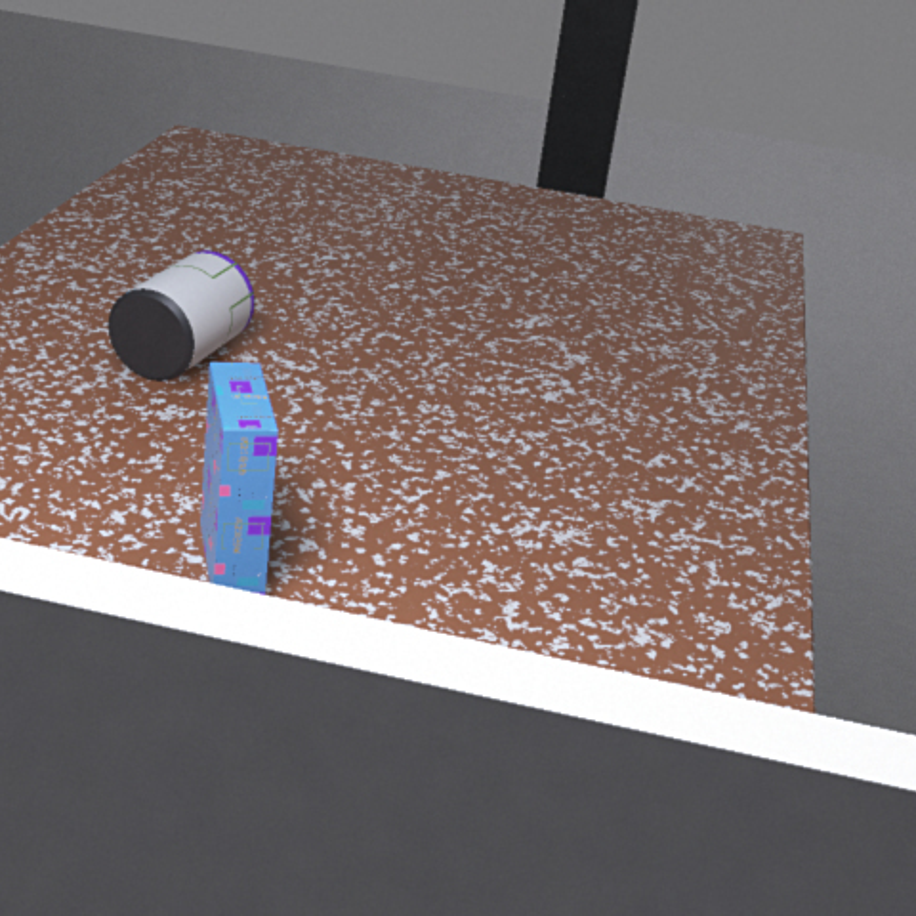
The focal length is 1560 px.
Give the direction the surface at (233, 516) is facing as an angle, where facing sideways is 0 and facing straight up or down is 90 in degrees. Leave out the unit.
0

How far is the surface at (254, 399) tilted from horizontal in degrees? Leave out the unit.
0

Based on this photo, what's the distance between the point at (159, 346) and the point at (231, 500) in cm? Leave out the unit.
31

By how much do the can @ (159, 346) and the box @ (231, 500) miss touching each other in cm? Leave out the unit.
20

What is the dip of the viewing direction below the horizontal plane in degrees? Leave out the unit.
27

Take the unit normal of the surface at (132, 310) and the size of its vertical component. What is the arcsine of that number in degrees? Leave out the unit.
0

